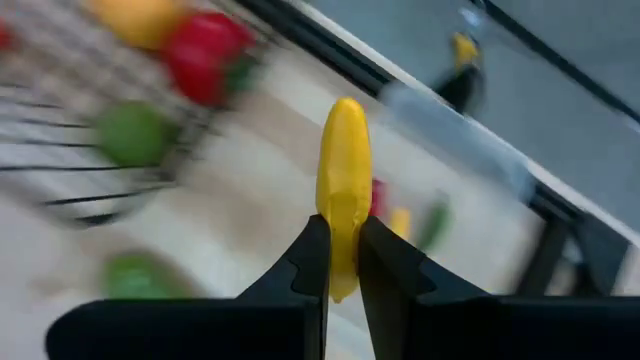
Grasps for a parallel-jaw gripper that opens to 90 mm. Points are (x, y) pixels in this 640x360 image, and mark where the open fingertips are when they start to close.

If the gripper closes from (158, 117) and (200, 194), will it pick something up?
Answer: No

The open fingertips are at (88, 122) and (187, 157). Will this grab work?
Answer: Yes

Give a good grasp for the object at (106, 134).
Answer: [[107, 177], [168, 105]]

